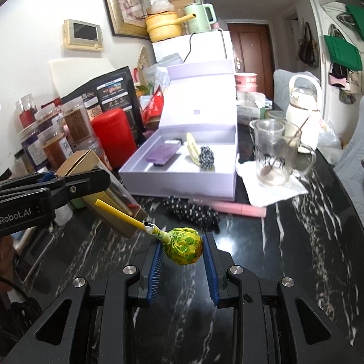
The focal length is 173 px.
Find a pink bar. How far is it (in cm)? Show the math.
Location: (238, 209)
Opposite edges: (188, 201), (266, 213)
Size in the image = √((266 - 188)² + (213 - 201)²) = 79 px
Physical size ≈ 12.8 cm
Depth = focal length · physical size / size in the image = 173 · 12.8 / 79 = 28.0 cm
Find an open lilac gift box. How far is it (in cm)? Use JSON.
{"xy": [187, 165], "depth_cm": 39.0}
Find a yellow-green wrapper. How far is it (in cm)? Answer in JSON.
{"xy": [184, 246], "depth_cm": 10.6}
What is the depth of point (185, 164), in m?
0.398
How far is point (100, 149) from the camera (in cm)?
37.2
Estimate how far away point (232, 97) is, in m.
0.422
